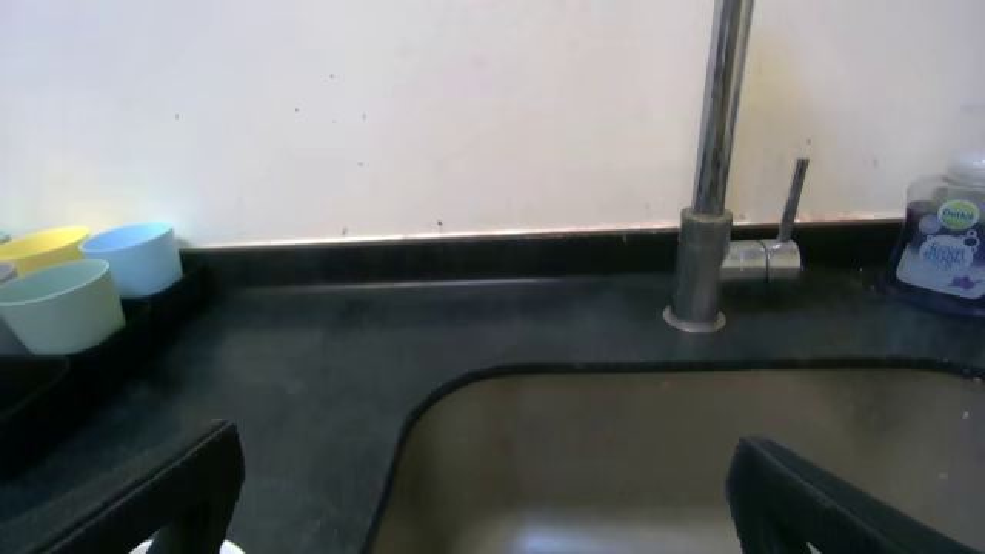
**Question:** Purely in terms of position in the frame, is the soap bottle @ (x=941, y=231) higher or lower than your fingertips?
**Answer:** higher

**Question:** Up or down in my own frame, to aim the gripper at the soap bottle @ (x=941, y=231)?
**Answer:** down

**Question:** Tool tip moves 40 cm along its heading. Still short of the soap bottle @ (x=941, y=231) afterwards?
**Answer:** no

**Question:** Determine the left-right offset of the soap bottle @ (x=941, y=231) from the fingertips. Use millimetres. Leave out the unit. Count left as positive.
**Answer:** -337

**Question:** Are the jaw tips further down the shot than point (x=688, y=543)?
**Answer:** no

